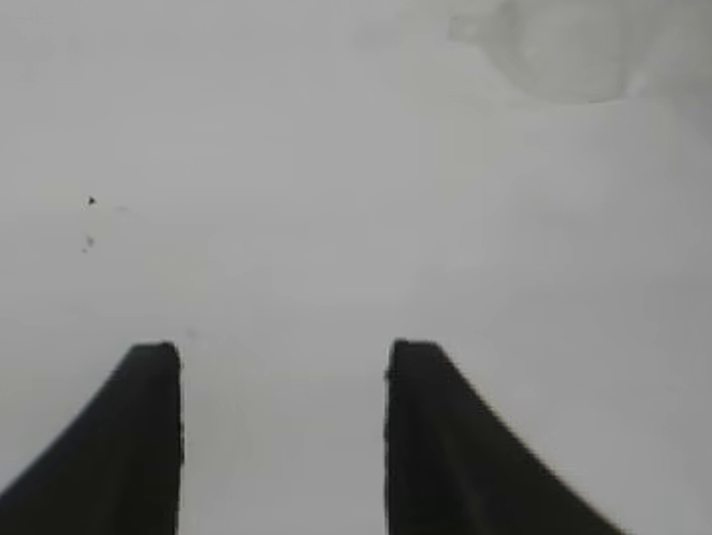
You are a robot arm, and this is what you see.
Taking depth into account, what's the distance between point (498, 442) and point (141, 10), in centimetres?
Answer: 31.5 centimetres
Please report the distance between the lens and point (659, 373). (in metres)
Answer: 0.309 metres
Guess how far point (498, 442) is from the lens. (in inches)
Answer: 3.9 inches
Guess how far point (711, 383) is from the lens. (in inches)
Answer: 12.1 inches
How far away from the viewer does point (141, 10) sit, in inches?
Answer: 14.8 inches
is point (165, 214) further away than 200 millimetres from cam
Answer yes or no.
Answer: Yes
